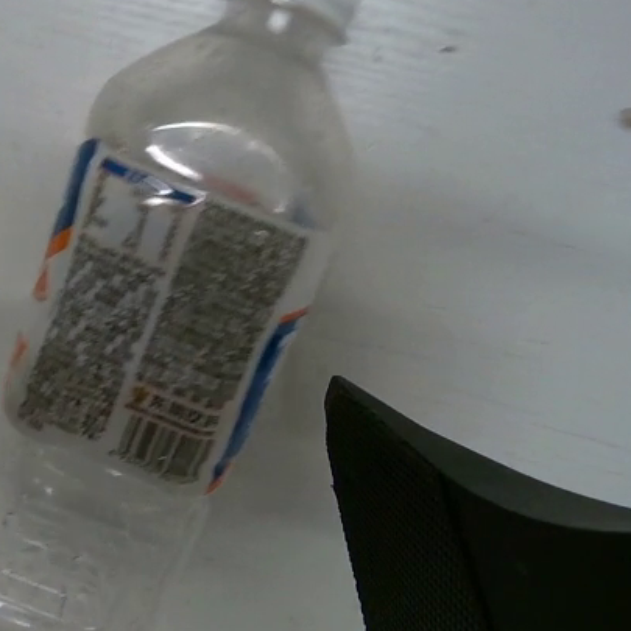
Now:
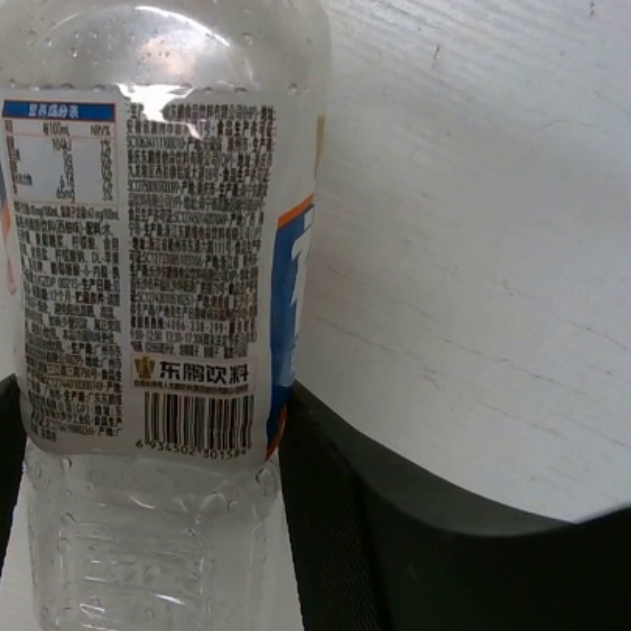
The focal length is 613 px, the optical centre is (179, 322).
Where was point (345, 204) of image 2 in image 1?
hidden
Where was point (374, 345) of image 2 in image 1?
hidden
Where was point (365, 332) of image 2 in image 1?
hidden
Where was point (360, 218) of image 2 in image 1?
hidden
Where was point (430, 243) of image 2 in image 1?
hidden
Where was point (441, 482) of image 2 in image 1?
on the gripper
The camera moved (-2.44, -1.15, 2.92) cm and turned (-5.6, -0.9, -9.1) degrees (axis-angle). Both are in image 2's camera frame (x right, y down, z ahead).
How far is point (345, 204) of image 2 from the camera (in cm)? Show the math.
Same point in image 1: hidden, so can't triangulate
Depth by eye ≈ 16.0 cm
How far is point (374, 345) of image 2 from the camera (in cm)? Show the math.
Same point in image 1: hidden, so can't triangulate
Depth by eye ≈ 17.4 cm
